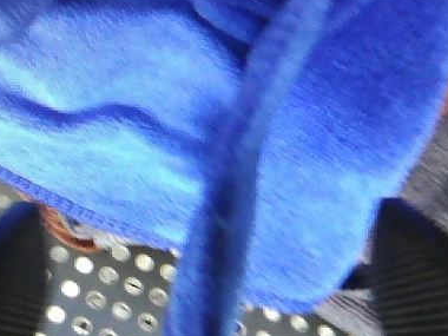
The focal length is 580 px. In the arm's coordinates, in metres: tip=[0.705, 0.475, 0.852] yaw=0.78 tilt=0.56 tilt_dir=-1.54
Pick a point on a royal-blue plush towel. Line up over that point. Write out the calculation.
Royal-blue plush towel: at (186, 68)
Going straight down, the gripper lands at: (256, 137)
Gap right in the image ≈ -0.028 m
Gap up in the image ≈ -0.004 m
Image right, in the arm's axes = (cos(yaw), sin(yaw)) = (cos(0.78), sin(0.78)) = (0.711, 0.703)
Image up, in the arm's axes = (-sin(yaw), cos(yaw)) = (-0.703, 0.711)
Move = gap right × image right + gap up × image up = -0.028 × (0.711, 0.703) + (-0.004) × (-0.703, 0.711) = (-0.017, -0.023) m
New position = tip + move = (0.705, 0.475) + (-0.017, -0.023) = (0.688, 0.452) m
Distance to move = √((-0.017)² + (-0.023)²) = 0.029 m
Already lined up (within 0.02 m)? 0.029 ≥ 0.02, so no
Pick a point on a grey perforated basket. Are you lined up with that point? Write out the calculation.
Grey perforated basket: at (104, 329)
Going straight down, the gripper lands at: (256, 137)
Gap right in the image ≈ -0.040 m
Gap up in the image ≈ -0.099 m
Image right, in the arm's axes = (cos(yaw), sin(yaw)) = (cos(0.78), sin(0.78)) = (0.711, 0.703)
Image up, in the arm's axes = (-sin(yaw), cos(yaw)) = (-0.703, 0.711)
Move = gap right × image right + gap up × image up = -0.040 × (0.711, 0.703) + (-0.099) × (-0.703, 0.711) = (0.041, -0.099) m
New position = tip + move = (0.705, 0.475) + (0.041, -0.099) = (0.746, 0.376) m
Distance to move = √(0.041² + (-0.099)²) = 0.107 m
Lined up (within 0.02 m)? 0.107 ≥ 0.02, so no
